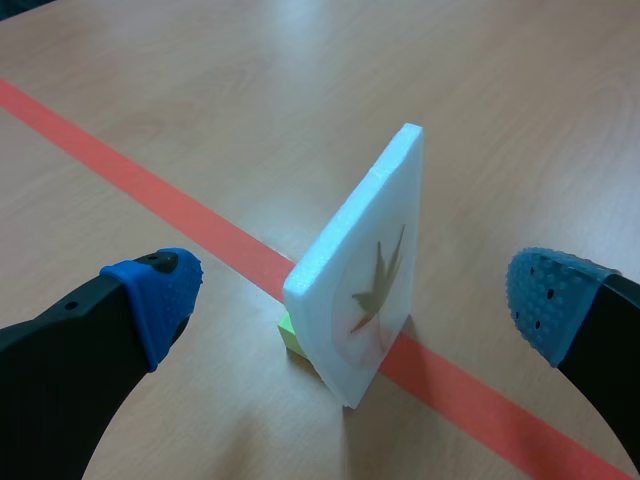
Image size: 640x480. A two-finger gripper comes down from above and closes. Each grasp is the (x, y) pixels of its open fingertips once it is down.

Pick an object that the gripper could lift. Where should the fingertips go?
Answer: [[312, 232], [429, 303]]

